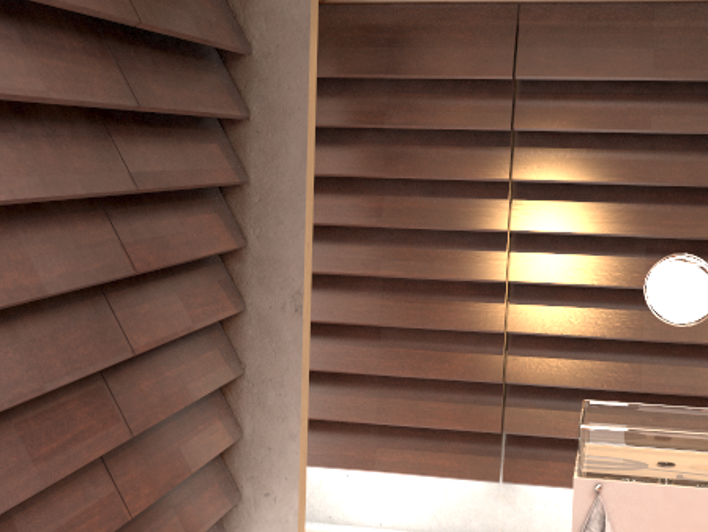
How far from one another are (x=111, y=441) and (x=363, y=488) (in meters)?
2.66

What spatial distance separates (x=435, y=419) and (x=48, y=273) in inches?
113

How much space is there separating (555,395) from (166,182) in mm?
2428

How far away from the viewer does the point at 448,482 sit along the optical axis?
219 inches

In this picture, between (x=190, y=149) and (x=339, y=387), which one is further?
(x=339, y=387)

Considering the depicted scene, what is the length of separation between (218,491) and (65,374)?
133 centimetres

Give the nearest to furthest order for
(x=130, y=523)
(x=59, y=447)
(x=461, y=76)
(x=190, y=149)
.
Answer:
(x=59, y=447), (x=130, y=523), (x=190, y=149), (x=461, y=76)

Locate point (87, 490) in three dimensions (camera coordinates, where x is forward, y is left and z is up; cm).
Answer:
(308, 59, -50)

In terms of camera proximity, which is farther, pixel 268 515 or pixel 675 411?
pixel 268 515

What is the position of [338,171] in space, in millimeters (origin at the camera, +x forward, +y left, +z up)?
(5374, 63, 364)

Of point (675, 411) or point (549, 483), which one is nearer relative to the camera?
point (675, 411)

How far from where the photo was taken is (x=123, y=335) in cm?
318

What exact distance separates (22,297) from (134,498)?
0.87m

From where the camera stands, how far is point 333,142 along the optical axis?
5431 mm

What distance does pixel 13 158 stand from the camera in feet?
8.47

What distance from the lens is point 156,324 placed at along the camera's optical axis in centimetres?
340

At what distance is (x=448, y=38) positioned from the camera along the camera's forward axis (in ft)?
17.5

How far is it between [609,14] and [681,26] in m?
0.26

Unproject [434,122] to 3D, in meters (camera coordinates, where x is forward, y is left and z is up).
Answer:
(5.29, -0.30, 0.54)

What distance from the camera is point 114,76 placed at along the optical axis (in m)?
3.07

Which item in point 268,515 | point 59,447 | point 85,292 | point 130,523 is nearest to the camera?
point 59,447

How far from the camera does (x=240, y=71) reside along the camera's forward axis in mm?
4099

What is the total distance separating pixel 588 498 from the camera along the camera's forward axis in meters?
3.33
